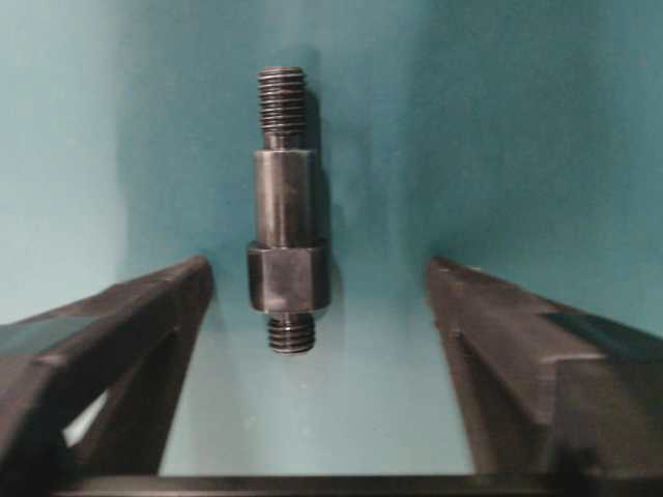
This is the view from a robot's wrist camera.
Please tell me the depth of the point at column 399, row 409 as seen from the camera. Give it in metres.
around 0.158 m
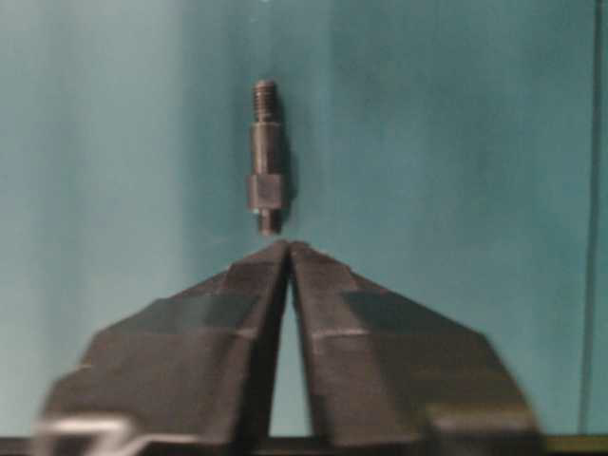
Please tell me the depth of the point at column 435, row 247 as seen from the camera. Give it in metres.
around 0.272 m
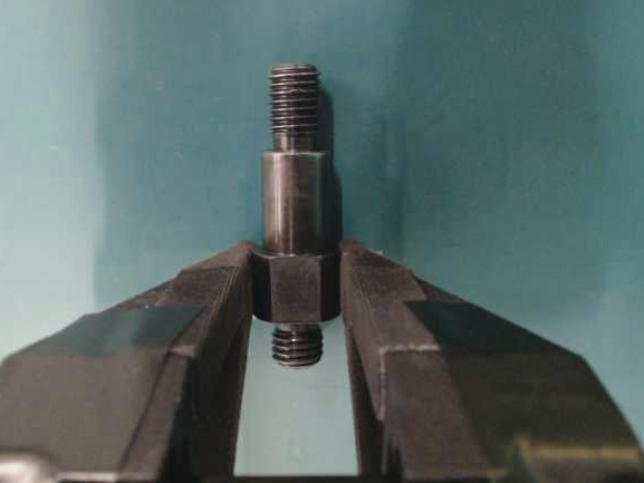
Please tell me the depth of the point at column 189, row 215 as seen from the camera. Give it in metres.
around 0.144 m
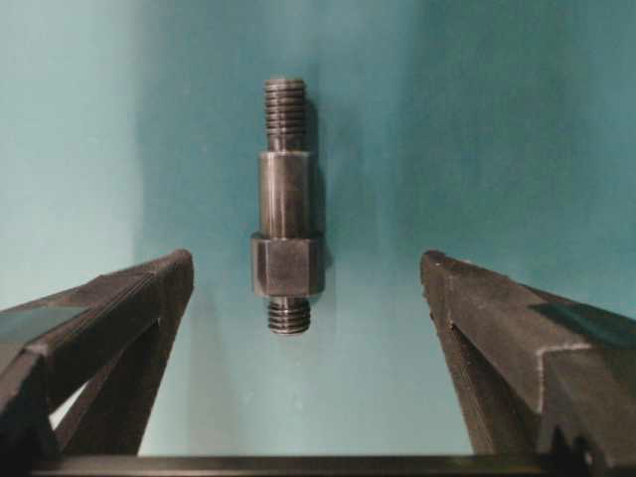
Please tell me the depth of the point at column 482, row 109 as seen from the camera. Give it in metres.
around 0.153 m
